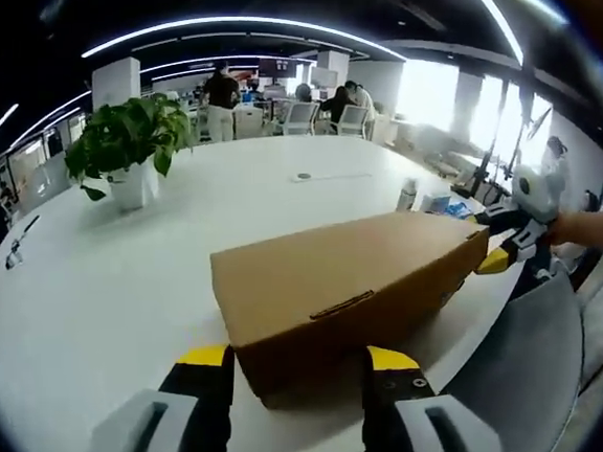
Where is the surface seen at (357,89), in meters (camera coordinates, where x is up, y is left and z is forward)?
(1.967, -0.790, 2.639)

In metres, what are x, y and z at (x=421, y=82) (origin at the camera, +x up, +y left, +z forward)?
(3.261, -2.617, 3.573)

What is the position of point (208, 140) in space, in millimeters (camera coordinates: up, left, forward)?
(1170, 1229, 2624)

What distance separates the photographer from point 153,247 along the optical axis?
353 millimetres

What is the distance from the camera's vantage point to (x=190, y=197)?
51.7 centimetres

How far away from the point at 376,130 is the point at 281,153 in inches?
142.92

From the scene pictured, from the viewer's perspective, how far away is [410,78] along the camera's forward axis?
12.317 ft

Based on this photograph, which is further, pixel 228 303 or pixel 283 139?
pixel 283 139

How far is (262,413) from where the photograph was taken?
16.1 cm

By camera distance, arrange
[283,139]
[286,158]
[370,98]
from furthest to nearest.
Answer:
[370,98], [283,139], [286,158]

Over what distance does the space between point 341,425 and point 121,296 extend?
358 mm

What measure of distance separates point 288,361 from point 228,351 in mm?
31

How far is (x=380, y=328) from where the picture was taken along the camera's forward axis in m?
0.117

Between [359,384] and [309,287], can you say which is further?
[359,384]

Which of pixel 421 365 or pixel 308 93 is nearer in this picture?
pixel 421 365

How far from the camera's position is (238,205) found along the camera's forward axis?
1.602 ft

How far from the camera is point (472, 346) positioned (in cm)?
22.1

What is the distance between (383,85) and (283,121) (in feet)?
11.775

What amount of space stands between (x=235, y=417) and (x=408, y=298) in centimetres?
20.4

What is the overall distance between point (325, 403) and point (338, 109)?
3.225m

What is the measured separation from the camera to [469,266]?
17.3cm

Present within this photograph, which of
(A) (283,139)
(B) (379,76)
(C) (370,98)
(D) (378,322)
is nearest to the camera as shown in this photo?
(D) (378,322)

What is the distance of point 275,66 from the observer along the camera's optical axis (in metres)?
2.587
